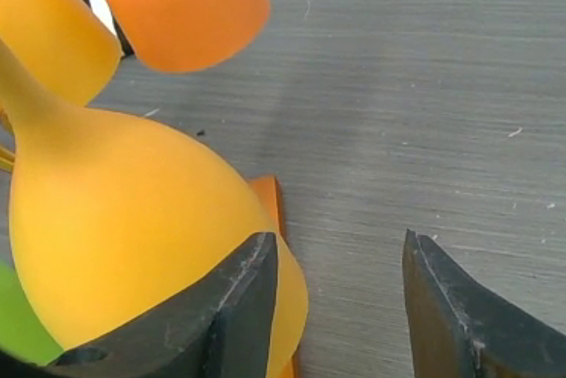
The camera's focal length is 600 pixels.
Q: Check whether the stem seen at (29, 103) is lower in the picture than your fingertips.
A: No.
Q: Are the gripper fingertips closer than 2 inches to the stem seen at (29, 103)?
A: No.
